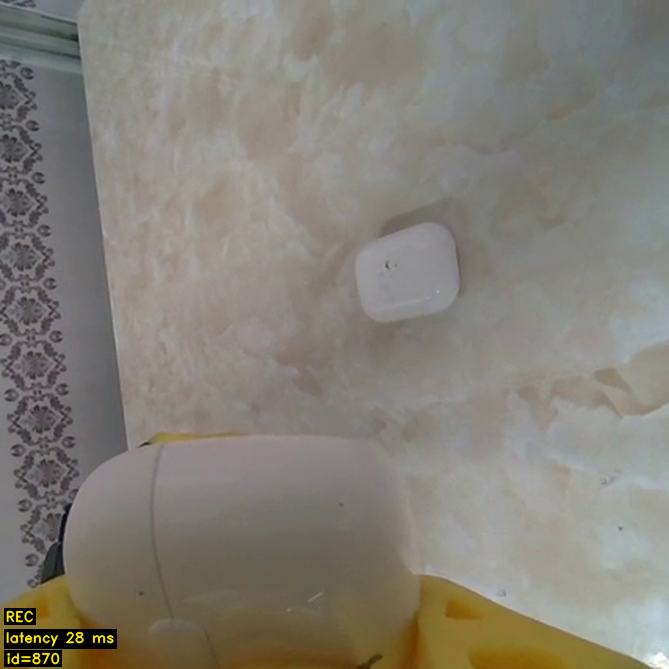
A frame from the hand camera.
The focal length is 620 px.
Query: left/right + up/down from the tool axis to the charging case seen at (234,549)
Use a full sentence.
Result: Aiming the tool tip at the charging case seen at (234,549) without moving forward requires 3 mm left and 21 mm up.
